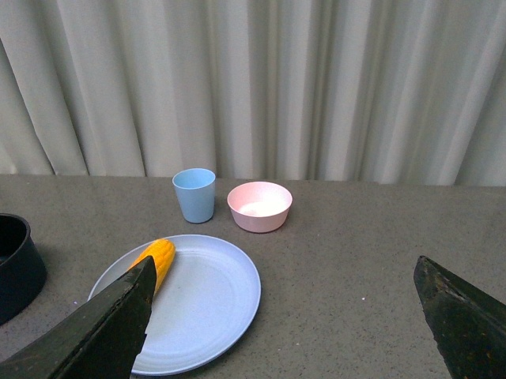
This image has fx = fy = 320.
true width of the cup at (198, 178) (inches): 3
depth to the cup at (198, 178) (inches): 24
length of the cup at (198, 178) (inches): 4
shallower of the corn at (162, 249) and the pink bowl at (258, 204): corn
